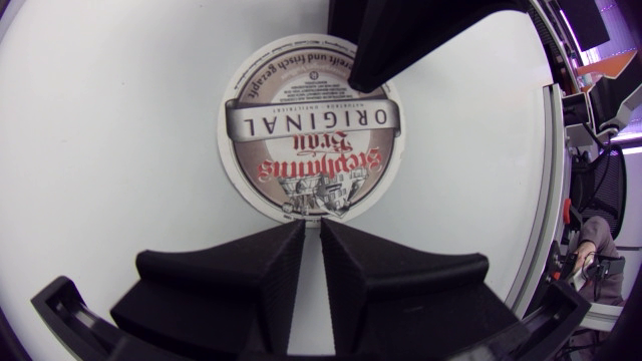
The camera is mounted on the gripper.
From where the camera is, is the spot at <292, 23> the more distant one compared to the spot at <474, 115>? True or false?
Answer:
False.
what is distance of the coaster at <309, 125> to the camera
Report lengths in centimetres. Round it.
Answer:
11 centimetres.
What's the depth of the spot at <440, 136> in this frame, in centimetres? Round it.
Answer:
14 centimetres.
